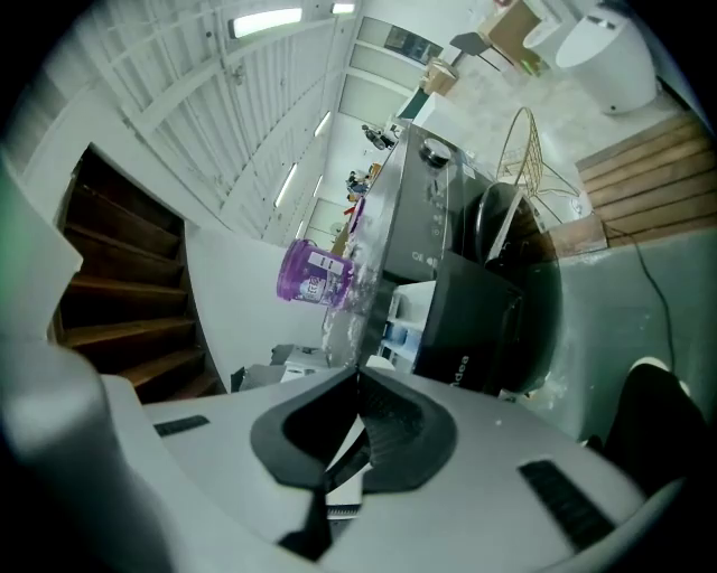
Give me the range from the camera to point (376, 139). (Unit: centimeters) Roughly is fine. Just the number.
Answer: 413
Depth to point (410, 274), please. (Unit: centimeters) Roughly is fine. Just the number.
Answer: 24
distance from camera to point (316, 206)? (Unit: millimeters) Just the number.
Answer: 5922
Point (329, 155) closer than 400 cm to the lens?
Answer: No.
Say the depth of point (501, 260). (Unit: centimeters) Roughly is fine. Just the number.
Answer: 23
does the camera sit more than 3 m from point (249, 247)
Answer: No.
